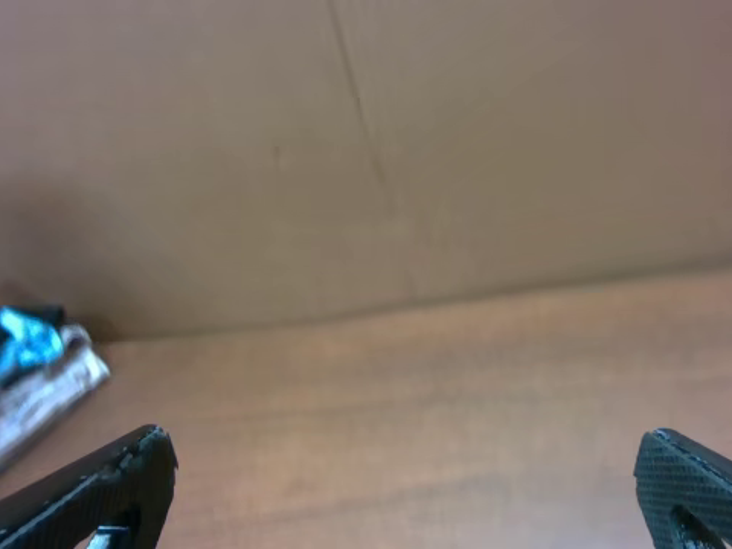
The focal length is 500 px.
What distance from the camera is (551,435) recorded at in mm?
426

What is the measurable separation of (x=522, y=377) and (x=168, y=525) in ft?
1.19

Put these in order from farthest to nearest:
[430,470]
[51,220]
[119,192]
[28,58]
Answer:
[51,220] > [119,192] > [28,58] > [430,470]

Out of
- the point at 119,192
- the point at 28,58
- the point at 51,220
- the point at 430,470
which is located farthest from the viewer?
the point at 51,220

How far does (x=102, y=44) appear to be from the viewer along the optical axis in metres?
0.49

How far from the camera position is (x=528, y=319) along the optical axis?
564 mm

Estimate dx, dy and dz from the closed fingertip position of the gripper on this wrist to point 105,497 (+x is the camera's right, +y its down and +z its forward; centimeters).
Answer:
(-4.7, -0.1, -1.7)

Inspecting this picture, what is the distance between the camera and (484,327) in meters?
0.57

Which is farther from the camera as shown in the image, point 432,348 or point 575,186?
point 432,348

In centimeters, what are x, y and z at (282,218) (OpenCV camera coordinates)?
(-9.6, -6.5, 59.1)

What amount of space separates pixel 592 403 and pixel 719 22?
0.36 m

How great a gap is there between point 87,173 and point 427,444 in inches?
19.12

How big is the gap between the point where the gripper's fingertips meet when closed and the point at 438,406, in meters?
0.42

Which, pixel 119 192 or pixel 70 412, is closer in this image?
pixel 119 192

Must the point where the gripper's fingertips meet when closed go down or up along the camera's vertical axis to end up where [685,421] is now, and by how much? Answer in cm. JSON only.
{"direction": "down", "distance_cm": 9.0}

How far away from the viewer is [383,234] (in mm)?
587

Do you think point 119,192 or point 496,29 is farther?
point 119,192

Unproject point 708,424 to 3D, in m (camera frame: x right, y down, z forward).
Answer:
(0.285, 0.125, 0.387)

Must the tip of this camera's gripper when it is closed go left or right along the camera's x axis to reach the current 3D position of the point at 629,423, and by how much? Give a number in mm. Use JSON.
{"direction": "right", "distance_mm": 222}

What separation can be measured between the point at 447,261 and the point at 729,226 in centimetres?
32.1

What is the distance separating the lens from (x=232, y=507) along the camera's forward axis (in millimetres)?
462

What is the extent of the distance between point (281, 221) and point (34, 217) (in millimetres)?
320

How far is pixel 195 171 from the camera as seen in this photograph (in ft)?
1.86

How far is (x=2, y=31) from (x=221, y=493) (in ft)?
1.61

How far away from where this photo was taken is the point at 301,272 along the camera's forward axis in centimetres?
64.0

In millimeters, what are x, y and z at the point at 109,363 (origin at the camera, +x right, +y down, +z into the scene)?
(-368, 128, 739)

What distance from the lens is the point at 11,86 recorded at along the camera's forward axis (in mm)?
536
